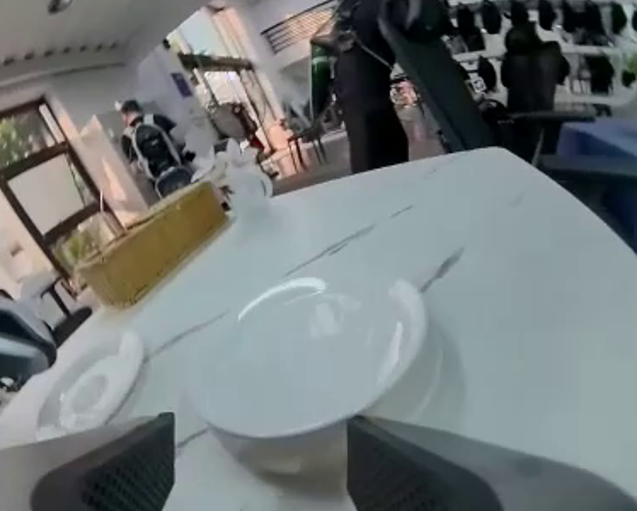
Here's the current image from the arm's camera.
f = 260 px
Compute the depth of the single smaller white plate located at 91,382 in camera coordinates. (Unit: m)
0.187 m
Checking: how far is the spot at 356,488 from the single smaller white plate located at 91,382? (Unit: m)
0.290 m
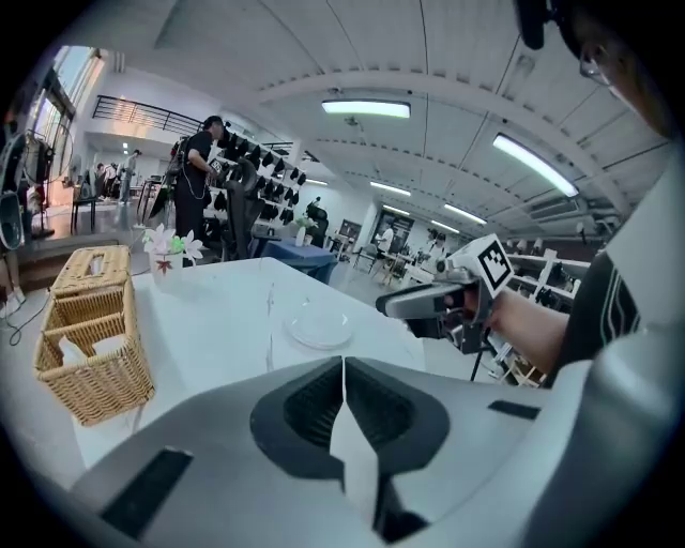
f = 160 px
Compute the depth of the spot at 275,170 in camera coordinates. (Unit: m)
2.600 m
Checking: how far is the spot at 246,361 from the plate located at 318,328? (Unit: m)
0.180 m
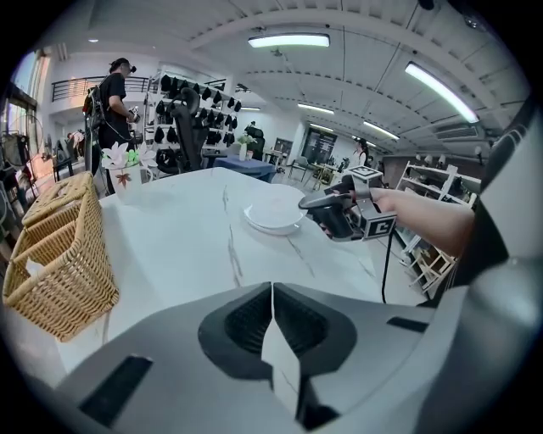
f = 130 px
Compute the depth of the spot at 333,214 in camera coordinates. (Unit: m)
0.249 m
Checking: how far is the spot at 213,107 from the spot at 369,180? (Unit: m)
3.499 m
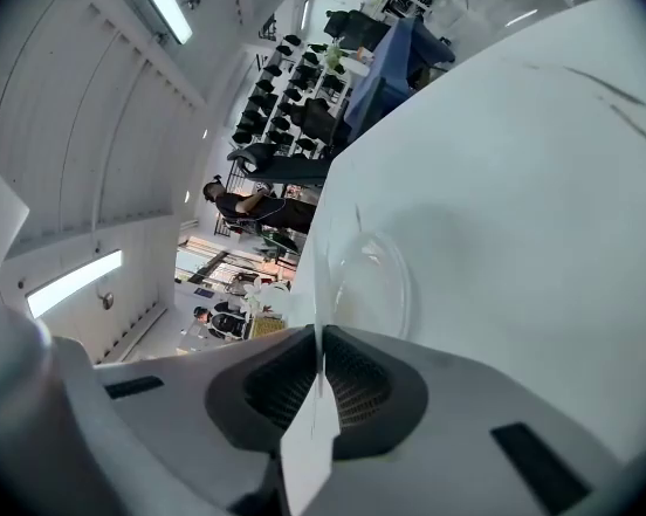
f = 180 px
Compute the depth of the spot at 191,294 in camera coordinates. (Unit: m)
3.499 m
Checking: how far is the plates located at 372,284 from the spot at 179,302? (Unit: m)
4.427 m
